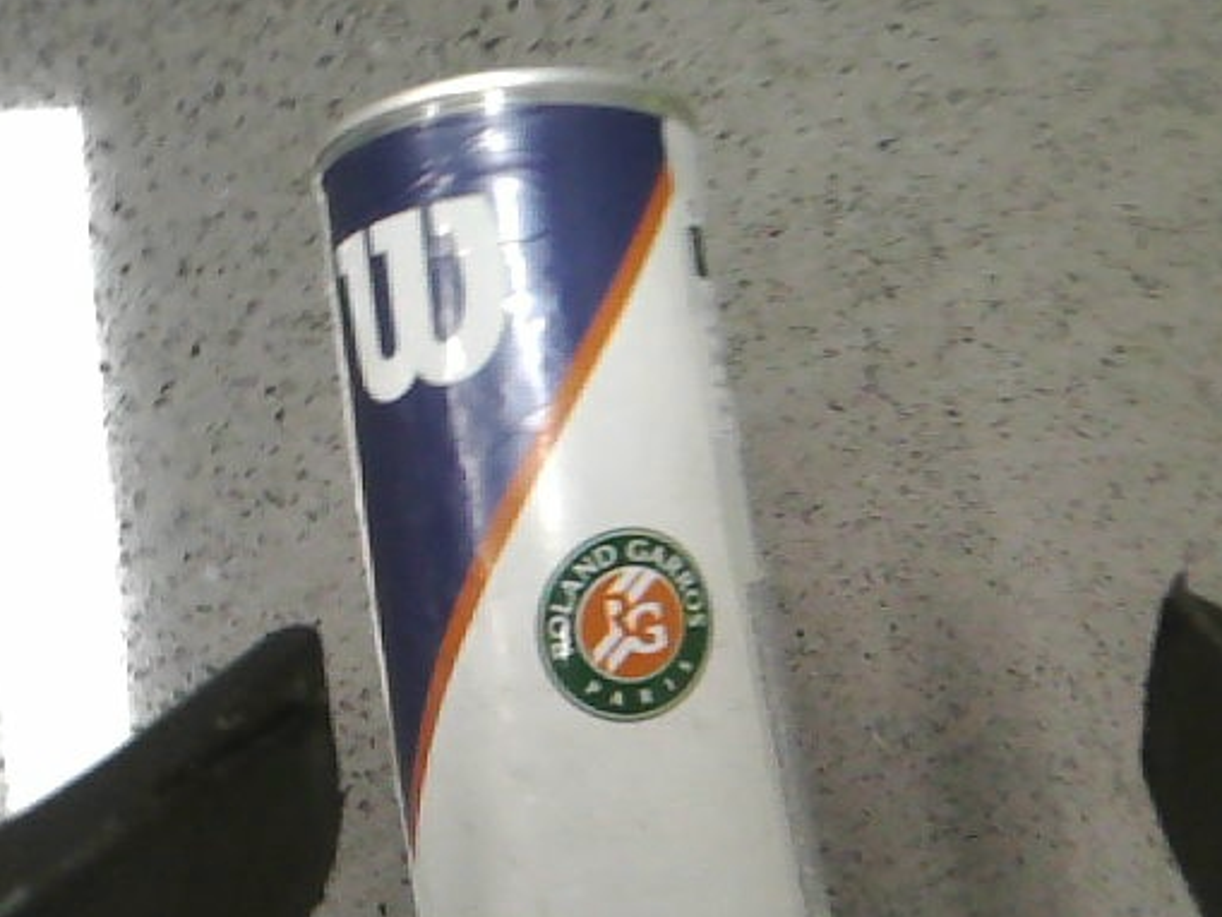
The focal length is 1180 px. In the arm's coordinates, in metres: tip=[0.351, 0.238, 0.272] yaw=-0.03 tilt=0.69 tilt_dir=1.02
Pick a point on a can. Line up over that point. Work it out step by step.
Can: pixel (601, 817)
Going straight down, the gripper lands at: (565, 683)
Error right in the image ≈ 0.007 m
Error up in the image ≈ -0.021 m
Image right, in the arm's axes = (cos(yaw), sin(yaw)) = (cos(-0.03), sin(-0.03)) = (1.000, -0.030)
Image up, in the arm's axes = (-sin(yaw), cos(yaw)) = (0.030, 1.000)
Move = error right · image right + error up · image up = 0.007 · (1.000, -0.030) + (-0.021) · (0.030, 1.000) = (0.006, -0.021) m
Goal = tip + move = (0.351, 0.238) + (0.006, -0.021) = (0.357, 0.217) m
Length of the move = √(0.006² + (-0.021)²) = 0.022 m
Lined up before moving (within 0.02 m)? 0.022 ≥ 0.02, so no
